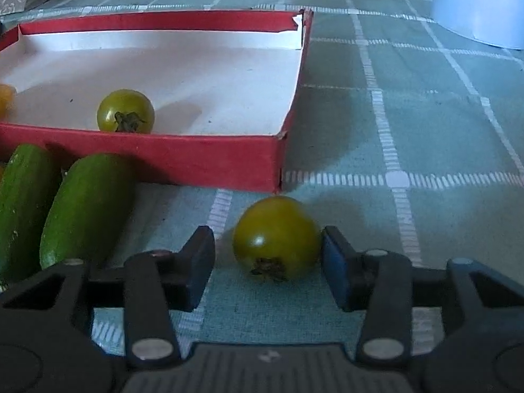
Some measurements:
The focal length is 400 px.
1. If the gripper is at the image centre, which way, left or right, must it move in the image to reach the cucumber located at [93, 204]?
left
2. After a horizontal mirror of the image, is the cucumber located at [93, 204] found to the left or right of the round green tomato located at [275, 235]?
right
